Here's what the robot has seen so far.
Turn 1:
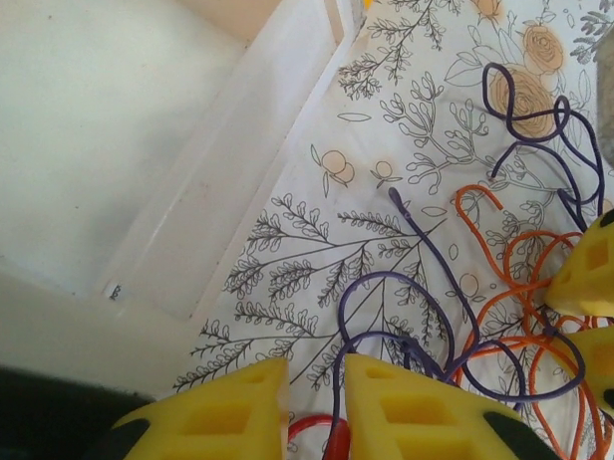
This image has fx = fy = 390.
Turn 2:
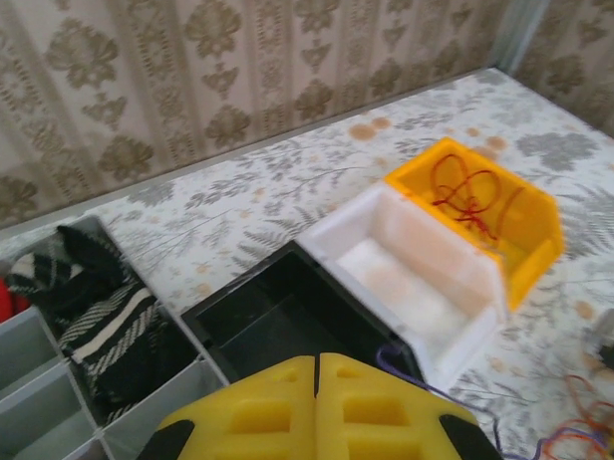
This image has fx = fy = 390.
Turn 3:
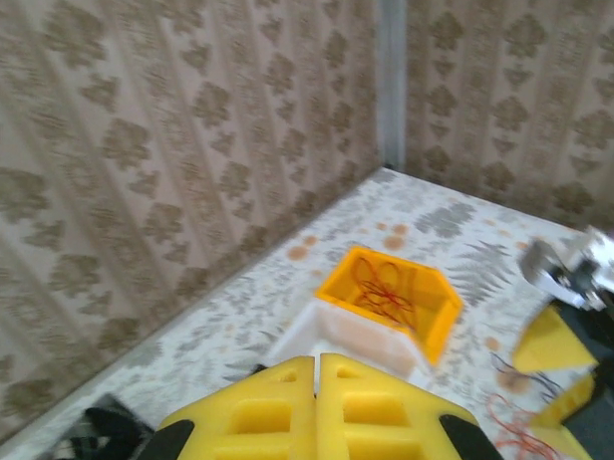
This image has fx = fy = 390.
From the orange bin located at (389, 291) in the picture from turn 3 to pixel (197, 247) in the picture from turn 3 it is 33.1 centimetres.
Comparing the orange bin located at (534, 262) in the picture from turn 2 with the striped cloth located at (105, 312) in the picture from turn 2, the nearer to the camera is the striped cloth.
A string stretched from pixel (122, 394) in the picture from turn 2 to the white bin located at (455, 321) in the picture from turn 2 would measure 30.7 centimetres.
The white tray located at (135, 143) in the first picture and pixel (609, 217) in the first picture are 16.3 centimetres apart.
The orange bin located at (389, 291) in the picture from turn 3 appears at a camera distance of 62.0 centimetres.
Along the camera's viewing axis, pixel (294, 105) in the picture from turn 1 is 10.1 centimetres out.
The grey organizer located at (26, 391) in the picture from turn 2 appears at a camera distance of 26.8 centimetres.
